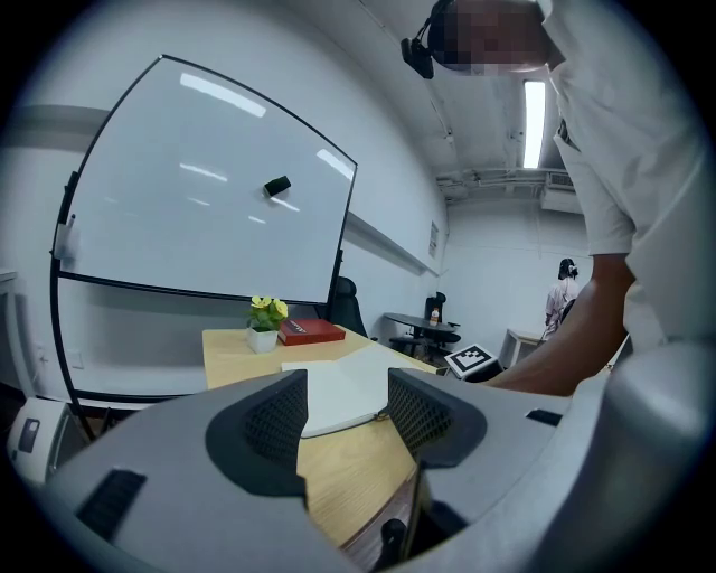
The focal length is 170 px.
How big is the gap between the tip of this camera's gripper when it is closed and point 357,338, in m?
0.64

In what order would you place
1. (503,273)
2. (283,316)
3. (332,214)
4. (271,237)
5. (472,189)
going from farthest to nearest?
(472,189)
(503,273)
(332,214)
(271,237)
(283,316)

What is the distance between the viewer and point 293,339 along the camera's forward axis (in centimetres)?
51.8

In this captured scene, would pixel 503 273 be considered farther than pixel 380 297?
Yes

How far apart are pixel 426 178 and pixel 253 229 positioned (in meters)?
2.68

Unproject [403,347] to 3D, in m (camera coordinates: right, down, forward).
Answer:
(0.367, 0.466, 1.235)

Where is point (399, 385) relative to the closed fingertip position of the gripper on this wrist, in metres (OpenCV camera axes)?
(0.021, 0.010, -0.011)

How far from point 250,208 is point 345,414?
2.403 ft

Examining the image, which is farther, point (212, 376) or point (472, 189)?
point (472, 189)

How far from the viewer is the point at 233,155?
462mm

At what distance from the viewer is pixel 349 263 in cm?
146.5

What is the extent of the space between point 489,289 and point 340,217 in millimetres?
3018

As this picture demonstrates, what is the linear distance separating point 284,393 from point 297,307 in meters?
1.04

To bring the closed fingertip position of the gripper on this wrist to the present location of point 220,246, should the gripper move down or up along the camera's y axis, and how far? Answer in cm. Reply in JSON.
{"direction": "up", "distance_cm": 20.1}

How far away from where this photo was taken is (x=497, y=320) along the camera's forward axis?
2414 millimetres

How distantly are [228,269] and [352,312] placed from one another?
39.30 inches

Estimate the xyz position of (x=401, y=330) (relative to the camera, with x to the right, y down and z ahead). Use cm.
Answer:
(68.1, 65.7, 244.7)

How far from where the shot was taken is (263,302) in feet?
1.34

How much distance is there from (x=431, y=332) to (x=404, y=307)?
93.3 cm

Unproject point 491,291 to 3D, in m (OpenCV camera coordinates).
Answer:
(2.430, 0.079, 2.545)

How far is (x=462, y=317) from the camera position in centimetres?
283.2

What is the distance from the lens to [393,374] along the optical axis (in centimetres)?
10.5

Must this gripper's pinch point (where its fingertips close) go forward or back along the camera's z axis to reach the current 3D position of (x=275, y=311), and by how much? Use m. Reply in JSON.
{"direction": "forward", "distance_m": 0.304}

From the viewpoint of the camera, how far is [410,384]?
90 mm

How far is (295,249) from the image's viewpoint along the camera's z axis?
75.4cm

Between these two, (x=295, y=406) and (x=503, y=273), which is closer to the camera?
(x=295, y=406)

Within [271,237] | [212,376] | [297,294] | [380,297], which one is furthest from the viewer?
[380,297]
